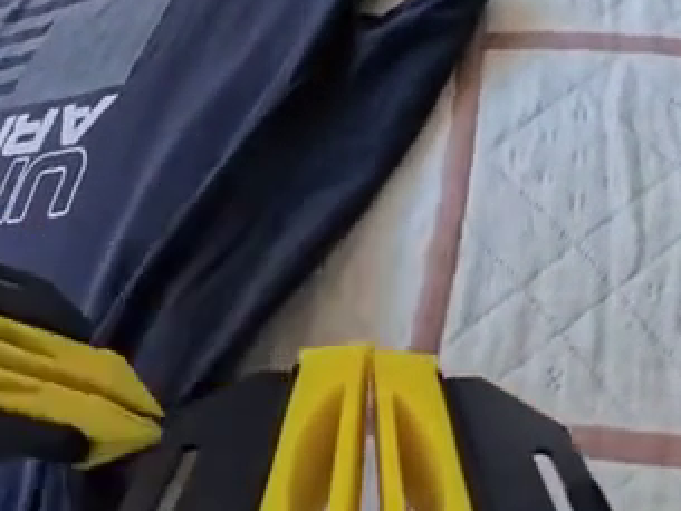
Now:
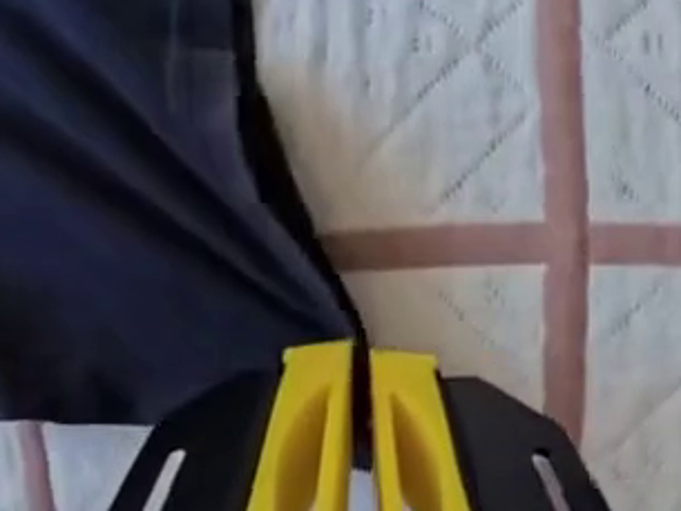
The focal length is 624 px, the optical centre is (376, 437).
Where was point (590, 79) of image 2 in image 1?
out of view
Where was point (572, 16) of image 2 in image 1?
out of view
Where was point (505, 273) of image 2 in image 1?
out of view
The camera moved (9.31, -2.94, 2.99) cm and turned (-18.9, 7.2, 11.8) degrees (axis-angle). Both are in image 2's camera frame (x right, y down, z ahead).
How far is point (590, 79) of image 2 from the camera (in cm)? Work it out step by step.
Match in image 1: out of view, so can't triangulate
Depth ≈ 14.6 cm
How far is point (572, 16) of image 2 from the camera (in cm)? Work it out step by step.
Match in image 1: out of view, so can't triangulate
Depth ≈ 14.3 cm
